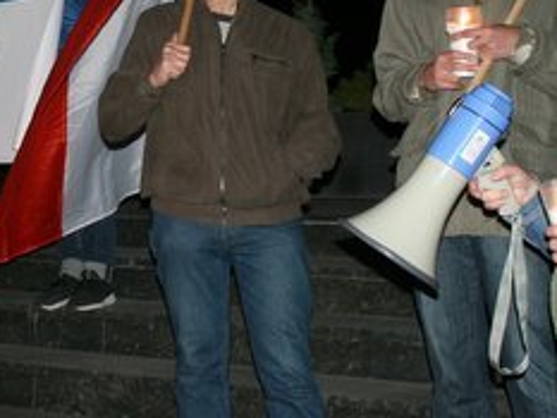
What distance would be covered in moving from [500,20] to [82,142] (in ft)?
5.74

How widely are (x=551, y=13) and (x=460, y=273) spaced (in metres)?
0.77

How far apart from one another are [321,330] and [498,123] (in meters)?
2.45

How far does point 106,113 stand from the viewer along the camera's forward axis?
4.24 m

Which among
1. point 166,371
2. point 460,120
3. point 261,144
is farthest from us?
point 166,371

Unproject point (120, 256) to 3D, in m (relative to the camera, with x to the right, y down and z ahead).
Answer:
(-0.74, 0.23, 6.20)

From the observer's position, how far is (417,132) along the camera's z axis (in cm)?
387

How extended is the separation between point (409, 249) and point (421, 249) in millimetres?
33

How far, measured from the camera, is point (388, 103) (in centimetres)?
396

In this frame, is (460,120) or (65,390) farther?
(65,390)

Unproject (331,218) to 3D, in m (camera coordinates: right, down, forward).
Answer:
(0.24, 0.04, 6.23)

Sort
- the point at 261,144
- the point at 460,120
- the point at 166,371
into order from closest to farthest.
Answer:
the point at 460,120, the point at 261,144, the point at 166,371

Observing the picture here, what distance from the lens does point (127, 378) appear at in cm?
516

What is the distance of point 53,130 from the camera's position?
480 centimetres

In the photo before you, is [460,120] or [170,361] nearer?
[460,120]

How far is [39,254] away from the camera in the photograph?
6290 millimetres

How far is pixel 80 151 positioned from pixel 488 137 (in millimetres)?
2373

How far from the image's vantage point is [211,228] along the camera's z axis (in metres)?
4.10

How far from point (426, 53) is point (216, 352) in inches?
44.1

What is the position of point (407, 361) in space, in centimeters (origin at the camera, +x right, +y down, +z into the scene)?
(47, 57, 503)

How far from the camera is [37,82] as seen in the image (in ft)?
18.1

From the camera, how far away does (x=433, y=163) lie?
2918 mm
